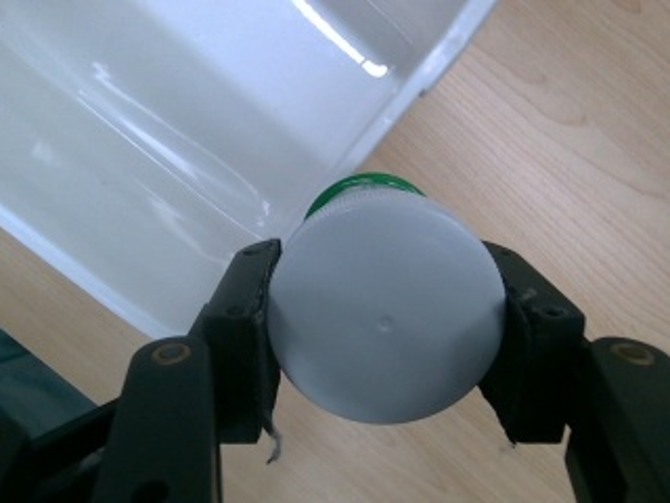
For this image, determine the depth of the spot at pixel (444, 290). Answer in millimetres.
Its depth is about 78 mm.
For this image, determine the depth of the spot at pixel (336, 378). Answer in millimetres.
Its depth is about 82 mm.
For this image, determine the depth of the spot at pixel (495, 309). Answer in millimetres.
Its depth is about 80 mm.
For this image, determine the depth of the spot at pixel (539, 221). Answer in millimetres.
Its depth is about 270 mm.
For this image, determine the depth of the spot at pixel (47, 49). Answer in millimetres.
Its depth is about 265 mm.
